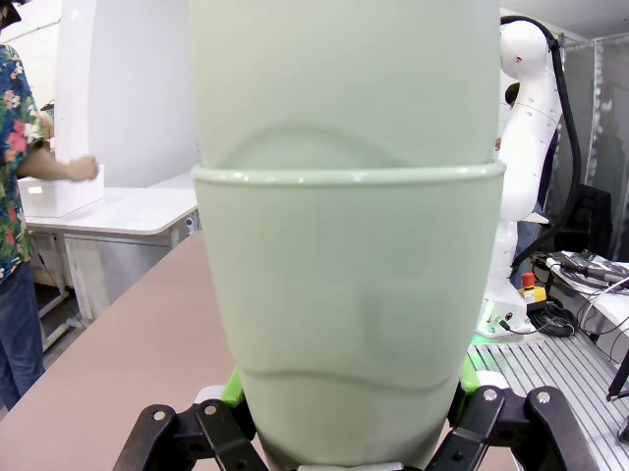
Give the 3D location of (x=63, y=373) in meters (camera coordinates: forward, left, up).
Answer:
(0.379, 0.352, -0.181)

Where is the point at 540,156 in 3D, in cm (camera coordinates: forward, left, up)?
(61.5, -45.3, 17.6)

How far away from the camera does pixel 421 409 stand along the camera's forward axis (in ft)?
0.271

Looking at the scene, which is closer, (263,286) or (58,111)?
(263,286)

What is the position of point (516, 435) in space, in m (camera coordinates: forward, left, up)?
(0.081, -0.057, -0.056)

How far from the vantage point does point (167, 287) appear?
0.644 m

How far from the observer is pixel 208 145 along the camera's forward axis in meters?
0.066

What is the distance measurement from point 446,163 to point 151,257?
2.433 metres

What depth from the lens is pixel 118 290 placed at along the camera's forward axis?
2.041m

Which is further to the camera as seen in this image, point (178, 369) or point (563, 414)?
point (178, 369)

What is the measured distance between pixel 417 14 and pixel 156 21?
8.997 feet

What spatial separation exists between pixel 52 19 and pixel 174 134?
8.201 ft

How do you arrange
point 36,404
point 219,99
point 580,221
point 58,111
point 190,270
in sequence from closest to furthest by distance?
point 219,99 → point 36,404 → point 190,270 → point 58,111 → point 580,221

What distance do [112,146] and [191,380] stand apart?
1.931m

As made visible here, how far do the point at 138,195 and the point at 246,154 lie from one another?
5.195 ft

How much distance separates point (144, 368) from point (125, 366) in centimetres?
3.0

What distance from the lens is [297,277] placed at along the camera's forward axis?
0.066 meters

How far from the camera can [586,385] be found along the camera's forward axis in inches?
22.80

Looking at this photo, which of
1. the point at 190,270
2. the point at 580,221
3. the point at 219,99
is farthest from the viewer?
the point at 580,221

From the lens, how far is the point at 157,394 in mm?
382

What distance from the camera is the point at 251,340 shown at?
78 millimetres

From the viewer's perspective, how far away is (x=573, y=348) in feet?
2.333

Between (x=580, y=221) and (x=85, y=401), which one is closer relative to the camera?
(x=85, y=401)
